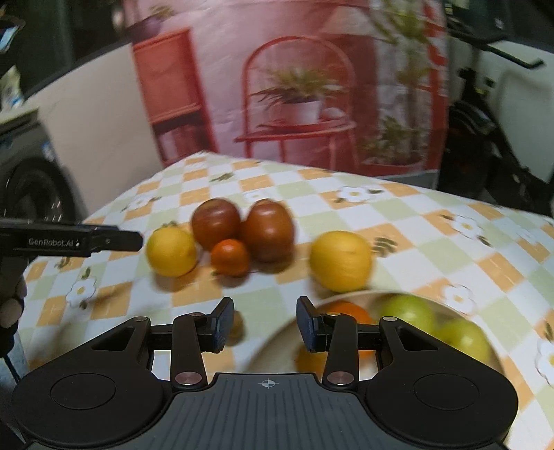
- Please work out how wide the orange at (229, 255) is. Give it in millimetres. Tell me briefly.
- Close to 39 millimeters.
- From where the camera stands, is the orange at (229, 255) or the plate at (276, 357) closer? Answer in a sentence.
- The plate is closer to the camera.
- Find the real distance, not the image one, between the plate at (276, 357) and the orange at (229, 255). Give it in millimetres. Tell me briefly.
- About 113 millimeters.
